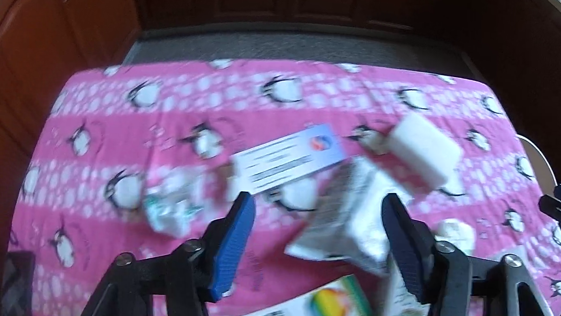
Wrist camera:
Input: Looking from the camera, where would a wedge on the crumpled wrapper stop it from drifting sideways into the silver pouch, left or right?
Output: right
Input: Which way in the image would the crumpled wrapper need to slide to cover the silver pouch, right or left?
Output: right
